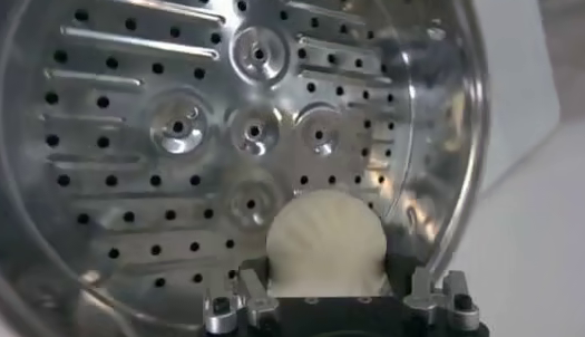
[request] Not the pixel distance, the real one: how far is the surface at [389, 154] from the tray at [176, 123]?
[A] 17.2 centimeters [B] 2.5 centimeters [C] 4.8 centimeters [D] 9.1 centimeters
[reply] A
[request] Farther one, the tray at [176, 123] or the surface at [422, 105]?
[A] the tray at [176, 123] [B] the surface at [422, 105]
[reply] B
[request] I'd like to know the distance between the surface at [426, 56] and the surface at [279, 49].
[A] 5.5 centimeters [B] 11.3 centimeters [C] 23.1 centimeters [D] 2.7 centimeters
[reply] B
